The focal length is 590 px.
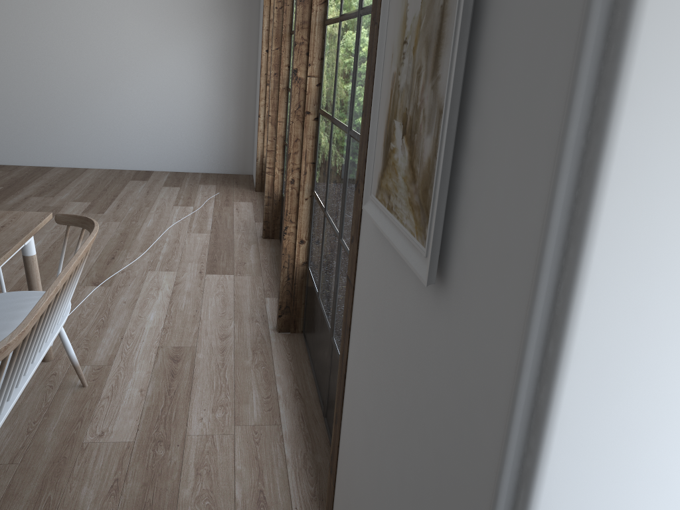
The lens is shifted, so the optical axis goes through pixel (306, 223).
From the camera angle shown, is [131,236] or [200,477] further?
[131,236]

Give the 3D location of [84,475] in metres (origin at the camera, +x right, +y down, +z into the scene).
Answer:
(-0.82, 0.93, 2.17)

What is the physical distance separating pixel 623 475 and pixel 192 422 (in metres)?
2.16

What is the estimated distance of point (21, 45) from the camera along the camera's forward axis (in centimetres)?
690

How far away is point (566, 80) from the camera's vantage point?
1.79 feet

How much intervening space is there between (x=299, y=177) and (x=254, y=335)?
933 millimetres

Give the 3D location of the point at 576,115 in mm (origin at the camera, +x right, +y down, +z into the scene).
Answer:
(238, -96, 518)

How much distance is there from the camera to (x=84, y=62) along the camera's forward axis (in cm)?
703

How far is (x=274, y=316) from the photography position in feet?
11.8

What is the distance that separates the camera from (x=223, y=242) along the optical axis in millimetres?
4887

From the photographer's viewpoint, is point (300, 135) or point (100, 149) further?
point (100, 149)

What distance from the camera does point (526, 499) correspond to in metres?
0.61

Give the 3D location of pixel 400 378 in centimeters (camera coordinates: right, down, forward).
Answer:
(17, 27, 103)

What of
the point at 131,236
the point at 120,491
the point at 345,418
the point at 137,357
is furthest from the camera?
the point at 131,236

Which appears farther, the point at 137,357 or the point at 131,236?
the point at 131,236

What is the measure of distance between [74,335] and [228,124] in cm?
465

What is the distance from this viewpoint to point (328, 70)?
280cm

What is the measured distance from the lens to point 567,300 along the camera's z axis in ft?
1.80

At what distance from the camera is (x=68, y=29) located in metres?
6.91

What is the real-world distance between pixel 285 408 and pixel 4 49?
6175 millimetres

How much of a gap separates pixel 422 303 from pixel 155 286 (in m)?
3.22

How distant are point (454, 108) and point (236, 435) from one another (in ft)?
6.66

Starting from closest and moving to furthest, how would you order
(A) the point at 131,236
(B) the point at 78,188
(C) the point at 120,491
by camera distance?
1. (C) the point at 120,491
2. (A) the point at 131,236
3. (B) the point at 78,188
